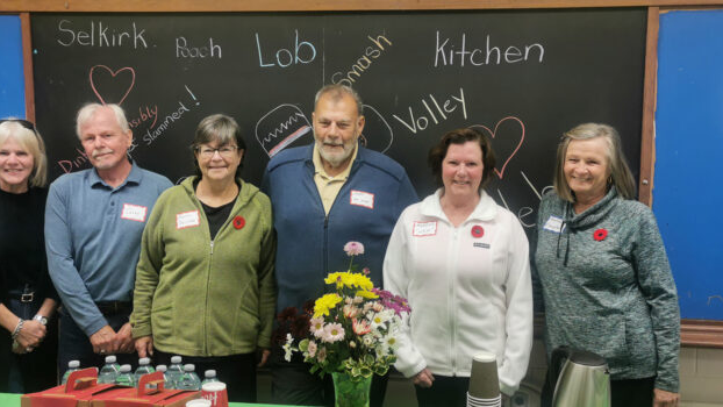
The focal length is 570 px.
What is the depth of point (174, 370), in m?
1.57
